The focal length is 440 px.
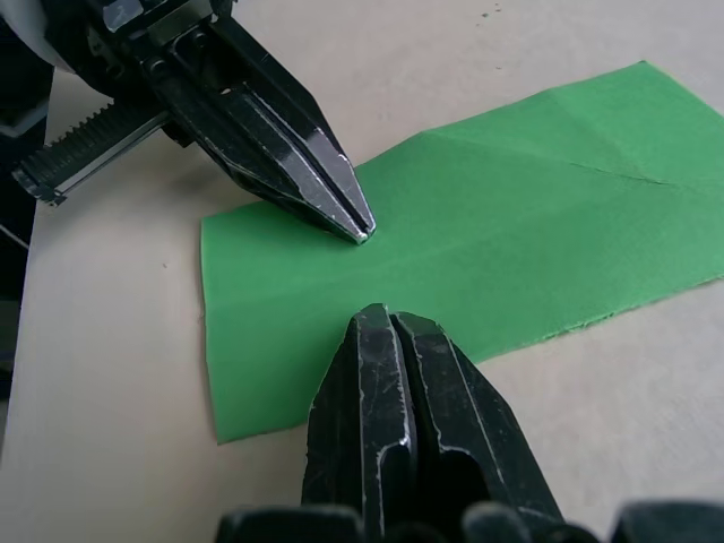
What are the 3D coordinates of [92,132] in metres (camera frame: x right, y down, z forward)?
(-0.083, -0.042, 0.134)

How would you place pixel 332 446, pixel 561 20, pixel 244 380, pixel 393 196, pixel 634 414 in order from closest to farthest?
1. pixel 332 446
2. pixel 634 414
3. pixel 244 380
4. pixel 393 196
5. pixel 561 20

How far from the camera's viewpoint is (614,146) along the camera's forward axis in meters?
0.123

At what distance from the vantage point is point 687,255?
10.2cm

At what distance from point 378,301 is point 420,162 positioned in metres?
0.049

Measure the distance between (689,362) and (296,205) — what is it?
101mm

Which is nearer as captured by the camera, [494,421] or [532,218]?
[494,421]

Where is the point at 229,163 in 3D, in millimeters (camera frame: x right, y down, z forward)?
(-37, -30, 123)

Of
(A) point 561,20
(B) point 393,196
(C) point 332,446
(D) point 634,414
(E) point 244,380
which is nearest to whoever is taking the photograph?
(C) point 332,446

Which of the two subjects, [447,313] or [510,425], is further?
[447,313]

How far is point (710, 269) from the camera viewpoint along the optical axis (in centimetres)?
10.0

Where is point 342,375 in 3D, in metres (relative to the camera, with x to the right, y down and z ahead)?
(-0.003, 0.017, 0.071)

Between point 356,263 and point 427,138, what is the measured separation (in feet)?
0.171

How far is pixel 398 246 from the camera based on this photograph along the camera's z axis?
0.123 metres

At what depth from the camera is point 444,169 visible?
5.26 inches

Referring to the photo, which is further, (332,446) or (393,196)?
(393,196)

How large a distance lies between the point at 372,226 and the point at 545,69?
87mm

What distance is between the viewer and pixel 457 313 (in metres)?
0.109

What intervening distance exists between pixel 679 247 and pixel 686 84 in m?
0.060

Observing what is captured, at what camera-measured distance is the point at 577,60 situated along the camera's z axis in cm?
14.7

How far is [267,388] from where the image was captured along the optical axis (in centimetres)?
10.9

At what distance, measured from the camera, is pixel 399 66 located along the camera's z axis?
172 mm

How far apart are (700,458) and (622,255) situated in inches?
1.80
